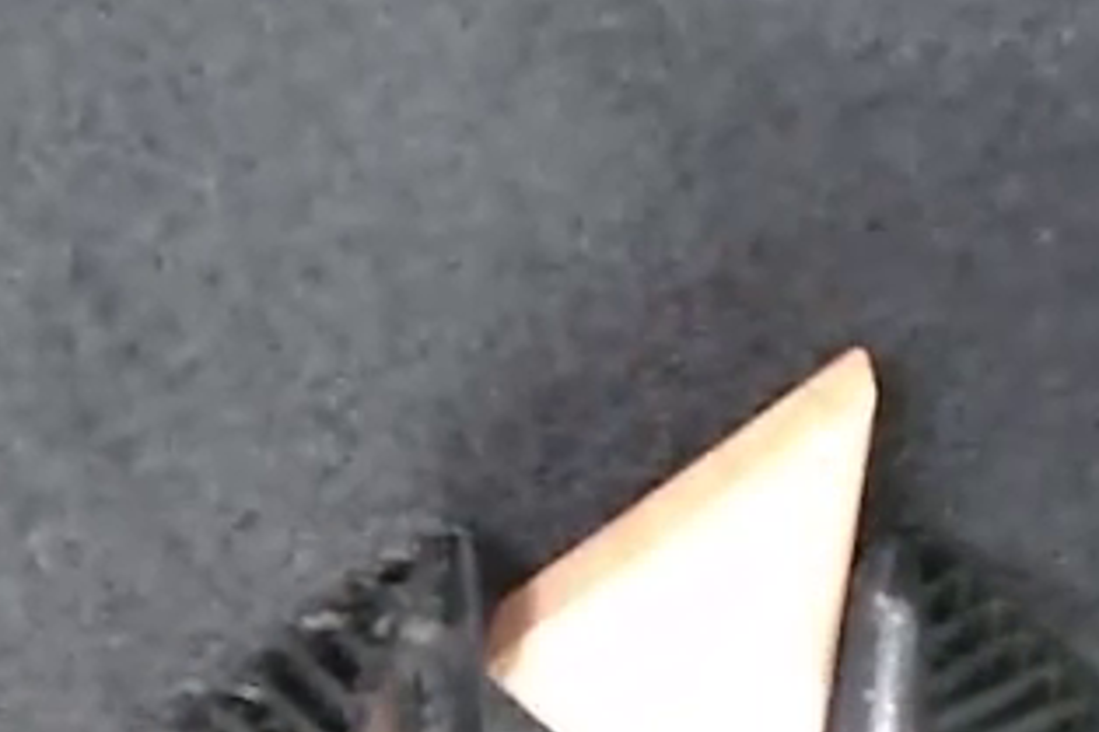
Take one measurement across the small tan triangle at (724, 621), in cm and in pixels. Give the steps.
Actual span ~ 2.3 cm
Edge pixels: (520, 589), (838, 640)
Apparent span = sqrt((838 - 520)**2 + (640 - 589)**2) = 322 px
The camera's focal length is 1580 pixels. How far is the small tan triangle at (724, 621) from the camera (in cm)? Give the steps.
Depth = focal length * actual span / apparent span = 1580 * 2.3 / 322 = 11.3 cm
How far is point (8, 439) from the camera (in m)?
0.113
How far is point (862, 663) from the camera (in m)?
0.111
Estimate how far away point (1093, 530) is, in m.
0.113
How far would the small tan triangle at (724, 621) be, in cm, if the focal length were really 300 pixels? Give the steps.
Depth = focal length * actual span / apparent span = 300 * 2.3 / 322 = 2.1 cm
